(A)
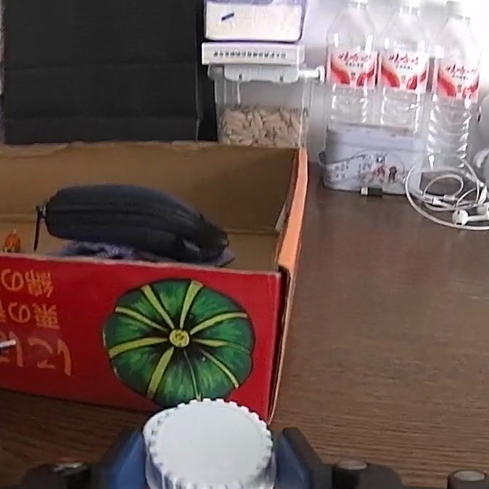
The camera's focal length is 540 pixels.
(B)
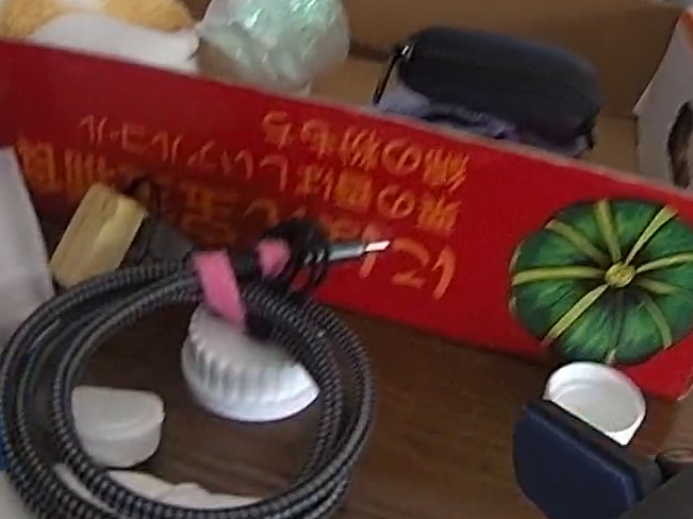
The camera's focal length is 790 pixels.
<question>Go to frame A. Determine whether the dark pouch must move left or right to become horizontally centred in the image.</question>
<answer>right</answer>
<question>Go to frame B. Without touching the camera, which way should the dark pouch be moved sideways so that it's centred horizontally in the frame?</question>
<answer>left</answer>
